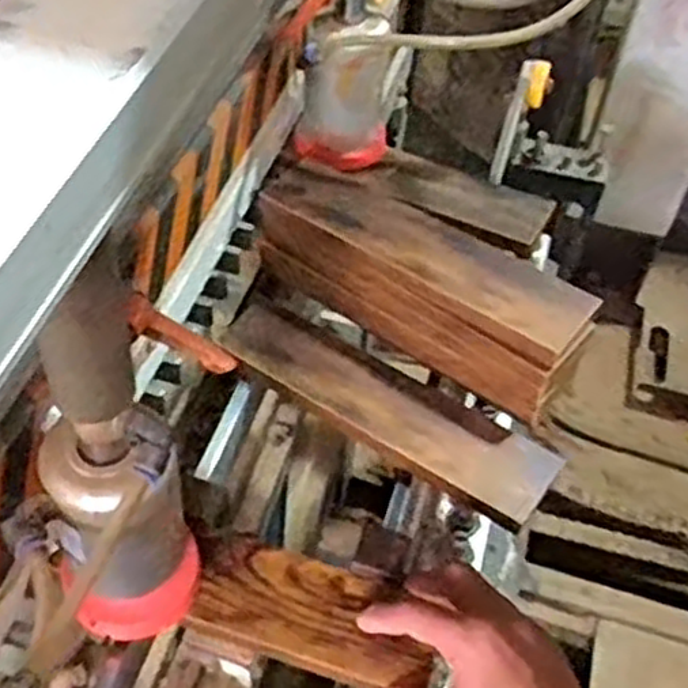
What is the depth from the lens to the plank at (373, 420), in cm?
63.6
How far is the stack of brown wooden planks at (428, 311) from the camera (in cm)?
67.8
